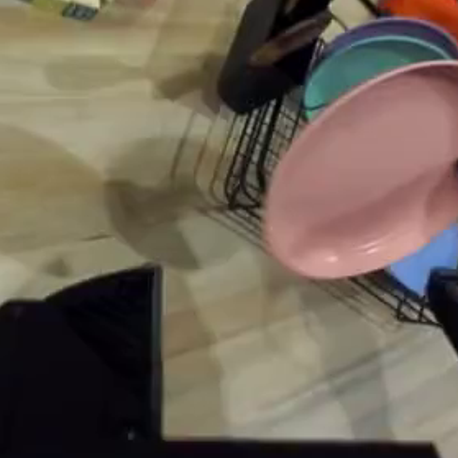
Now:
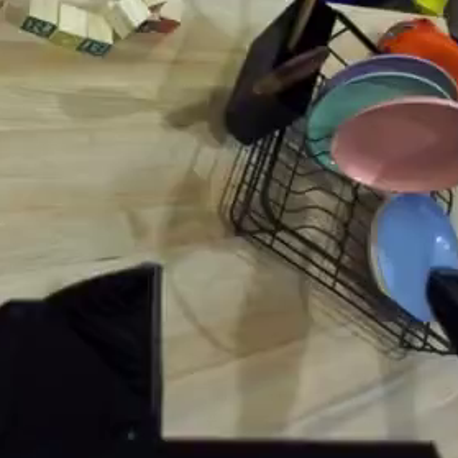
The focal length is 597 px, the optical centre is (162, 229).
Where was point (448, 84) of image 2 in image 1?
[451, 47]
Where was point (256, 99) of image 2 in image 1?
[254, 69]
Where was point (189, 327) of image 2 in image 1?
[183, 306]
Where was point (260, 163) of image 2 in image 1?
[255, 134]
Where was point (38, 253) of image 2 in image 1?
[25, 233]
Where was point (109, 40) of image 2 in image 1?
[95, 3]
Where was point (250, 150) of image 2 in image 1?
[245, 120]
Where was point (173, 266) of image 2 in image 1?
[165, 243]
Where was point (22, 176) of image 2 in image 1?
[6, 152]
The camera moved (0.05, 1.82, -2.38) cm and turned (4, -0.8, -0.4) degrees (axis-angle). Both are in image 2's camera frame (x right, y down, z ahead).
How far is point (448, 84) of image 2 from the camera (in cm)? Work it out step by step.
Match in image 1: (451, 47)
Lens distortion: small
With the camera's turn undone = (451, 47) rotated by (-4, 0.8, 0.4) degrees = (457, 93)
Shift in x = 457 - 448 = 9 px, too small to triangulate
Depth ~ 69.8 cm
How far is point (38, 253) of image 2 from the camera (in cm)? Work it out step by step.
Match in image 1: (25, 233)
Lens distortion: small
With the camera's turn undone = (25, 233) rotated by (-4, 0.8, 0.4) degrees = (33, 274)
Shift in y = 274 - 253 = 21 px
Pixels from centre = 274 - 229 = 45 px
Depth = (focal length * move down - pixels from centre * move ahead) / shift = (597 * 1.82 - 45 * (-2.38)) / 21 = (1086.54 - (-107.1)) / 21 = 1193.64 / 21 = 56.8 cm
